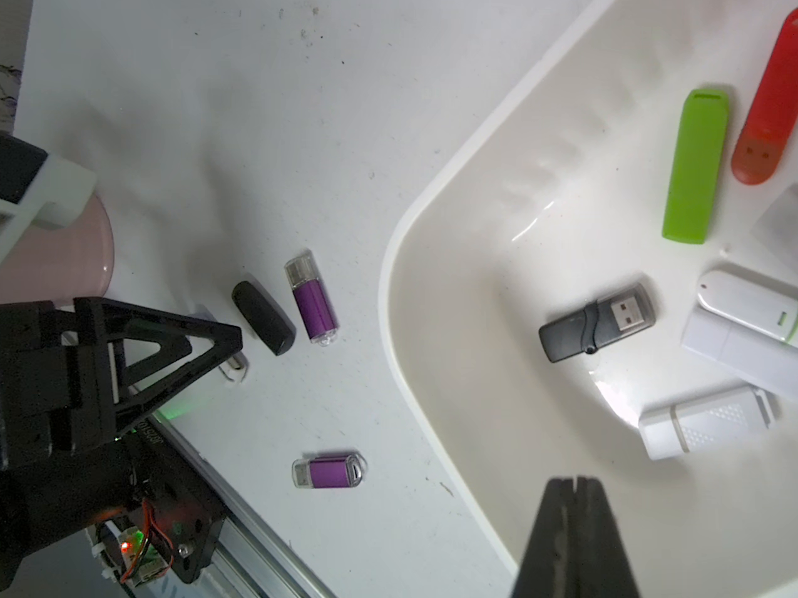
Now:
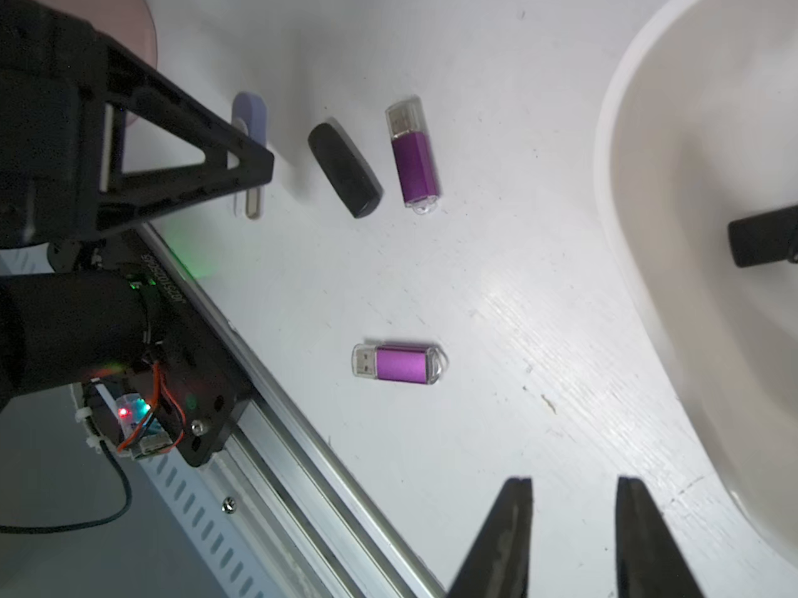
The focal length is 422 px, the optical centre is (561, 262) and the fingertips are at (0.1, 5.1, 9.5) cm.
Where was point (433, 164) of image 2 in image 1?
[328, 303]
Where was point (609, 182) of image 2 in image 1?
[393, 350]
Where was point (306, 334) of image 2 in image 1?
[259, 456]
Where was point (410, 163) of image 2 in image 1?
[310, 306]
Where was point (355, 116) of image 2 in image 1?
[266, 270]
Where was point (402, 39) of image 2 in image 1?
[290, 205]
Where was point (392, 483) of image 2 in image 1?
[343, 574]
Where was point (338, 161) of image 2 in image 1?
[257, 310]
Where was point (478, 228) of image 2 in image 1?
[370, 350]
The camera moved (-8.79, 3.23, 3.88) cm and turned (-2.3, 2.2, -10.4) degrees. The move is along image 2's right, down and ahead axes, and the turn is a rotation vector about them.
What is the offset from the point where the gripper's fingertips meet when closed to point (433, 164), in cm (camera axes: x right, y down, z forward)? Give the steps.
Match in image 1: (328, 303)
Lens distortion: small
With the camera's turn undone = (328, 303) rotated by (2.3, -2.2, 10.4) degrees = (305, 242)
Parallax in x = 305 - 433 = -128 px
Pixels from centre = 305 - 561 = -256 px
Depth = (focal length * move right - pixels from centre * move ahead) / parallax = (422 * (-8.79) - (-256) * 3.88) / (-128) = (-3709.38 - (-993.28)) / (-128) = -2716.1 / (-128) = 21.2 cm
Right of the camera ≈ -6.5 cm
Down from the camera ≈ -4.6 cm
Offset = (right, down, depth) - fingertips = (-6.5, -4.6, 21.2) - (0.1, 5.1, 9.5) = (-6.6, -9.7, 11.7) cm
If I closed now, would that point be between the fingertips? no
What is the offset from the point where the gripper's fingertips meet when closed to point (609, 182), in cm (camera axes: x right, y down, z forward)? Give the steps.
Match in image 1: (393, 350)
Lens distortion: small
With the camera's turn undone = (393, 350) rotated by (2.3, -2.2, 10.4) degrees = (363, 300)
Parallax in x = 363 - 609 = -246 px
Pixels from centre = 363 - 561 = -198 px
Depth = (focal length * move right - pixels from centre * move ahead) / parallax = (422 * (-8.79) - (-198) * 3.88) / (-246) = (-3709.38 - (-768.24)) / (-246) = -2941.14 / (-246) = 12.0 cm
Right of the camera ≈ 1.3 cm
Down from the camera ≈ -2.1 cm
Offset = (right, down, depth) - fingertips = (1.3, -2.1, 12.0) - (0.1, 5.1, 9.5) = (1.2, -7.2, 2.5) cm
If I closed now, would that point be between the fingertips? no
